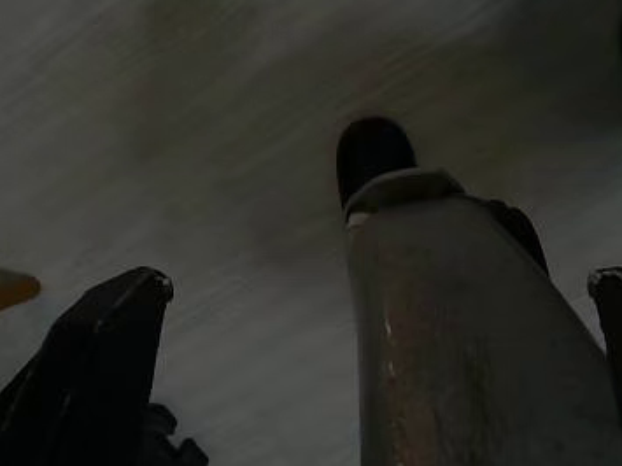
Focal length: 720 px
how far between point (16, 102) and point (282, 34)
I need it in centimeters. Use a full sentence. From point (16, 102) to point (282, 34) it is 23.3 cm.
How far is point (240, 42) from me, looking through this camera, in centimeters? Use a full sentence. Along the camera's viewing axis, point (240, 42) is 57.9 cm out.
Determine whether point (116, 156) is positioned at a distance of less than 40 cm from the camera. no
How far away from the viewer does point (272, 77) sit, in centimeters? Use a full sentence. In camera coordinates, point (272, 77) has a depth of 58.5 cm.
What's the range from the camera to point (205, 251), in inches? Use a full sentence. From the viewpoint of this photo, point (205, 251) is 24.5 in away.
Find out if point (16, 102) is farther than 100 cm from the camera no
